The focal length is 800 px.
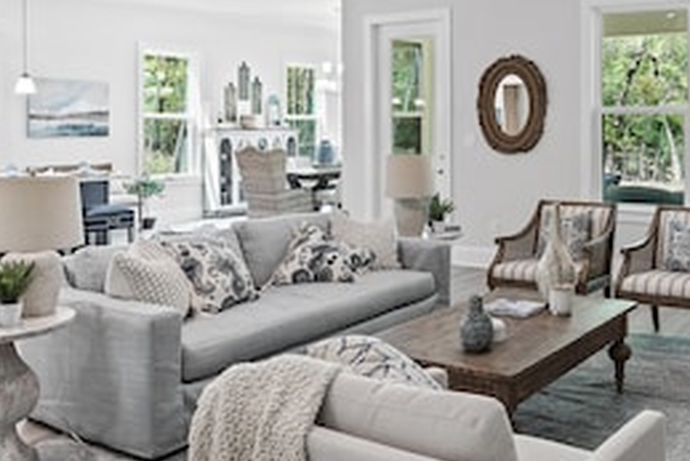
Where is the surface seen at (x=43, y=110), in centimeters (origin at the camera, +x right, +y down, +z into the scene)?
(-329, -141, 992)

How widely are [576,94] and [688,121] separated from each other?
97 cm

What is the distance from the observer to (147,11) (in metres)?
10.9

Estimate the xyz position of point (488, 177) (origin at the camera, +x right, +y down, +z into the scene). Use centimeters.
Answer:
(132, -49, 719)

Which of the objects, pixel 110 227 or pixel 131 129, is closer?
pixel 110 227

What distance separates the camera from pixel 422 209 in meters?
5.97

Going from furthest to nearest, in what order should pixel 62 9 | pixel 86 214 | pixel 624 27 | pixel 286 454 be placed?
1. pixel 62 9
2. pixel 86 214
3. pixel 624 27
4. pixel 286 454

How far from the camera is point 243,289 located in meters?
4.34

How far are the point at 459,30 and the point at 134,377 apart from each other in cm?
478

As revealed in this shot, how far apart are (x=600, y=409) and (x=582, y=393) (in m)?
0.22

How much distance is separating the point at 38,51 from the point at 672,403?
8.38 m

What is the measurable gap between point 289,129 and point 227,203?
157 centimetres

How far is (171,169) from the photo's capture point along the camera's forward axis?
11431mm

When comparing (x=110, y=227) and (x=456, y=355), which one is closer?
(x=456, y=355)

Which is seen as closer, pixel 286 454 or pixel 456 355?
pixel 286 454

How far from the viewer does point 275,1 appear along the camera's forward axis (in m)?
10.6

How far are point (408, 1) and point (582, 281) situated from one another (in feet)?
12.8

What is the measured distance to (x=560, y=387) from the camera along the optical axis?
4.01 meters

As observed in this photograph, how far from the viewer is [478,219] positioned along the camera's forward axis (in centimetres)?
733

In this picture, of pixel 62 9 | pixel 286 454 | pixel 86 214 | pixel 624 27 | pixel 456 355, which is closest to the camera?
pixel 286 454

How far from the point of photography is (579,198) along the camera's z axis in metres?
6.55

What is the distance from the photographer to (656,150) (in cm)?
621

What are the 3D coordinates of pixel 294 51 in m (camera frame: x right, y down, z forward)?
(-0.74, -2.83, 12.81)
